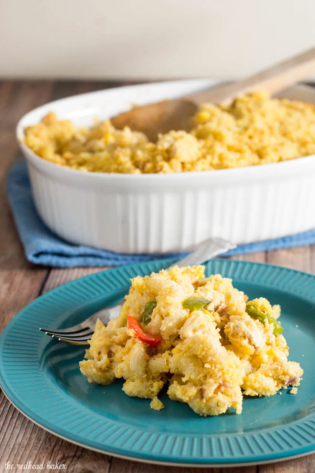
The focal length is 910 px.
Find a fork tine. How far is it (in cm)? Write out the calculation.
Location: (67, 330)
Edges: (39, 329), (91, 329)
Span in pixels = 91 - 39 = 52 px
Physical span ≈ 3.9 cm
Distance = focal length × physical span / span in pixels = 910 × 3.9 / 52 = 68.2 cm
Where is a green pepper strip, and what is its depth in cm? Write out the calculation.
Location: (263, 317)
Edges: (246, 305), (282, 330)
Span in pixels = √((282 - 246)² + (330 - 305)²) = 44 px
Physical span ≈ 3.1 cm
Distance = focal length × physical span / span in pixels = 910 × 3.1 / 44 = 64.1 cm
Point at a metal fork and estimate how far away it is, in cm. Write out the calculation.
Location: (114, 311)
Edges: (59, 340), (228, 241)
Span in pixels = √((228 - 59)² + (340 - 241)²) = 196 px
Physical span ≈ 15.3 cm
Distance = focal length × physical span / span in pixels = 910 × 15.3 / 196 = 71.0 cm
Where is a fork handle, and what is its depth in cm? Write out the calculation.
Location: (188, 261)
Edges: (83, 326), (226, 240)
Span in pixels = √((226 - 83)² + (326 - 240)²) = 167 px
Physical span ≈ 14.1 cm
Distance = focal length × physical span / span in pixels = 910 × 14.1 / 167 = 76.8 cm
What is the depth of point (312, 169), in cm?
85.5
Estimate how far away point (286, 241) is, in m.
0.901
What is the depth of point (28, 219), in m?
0.947
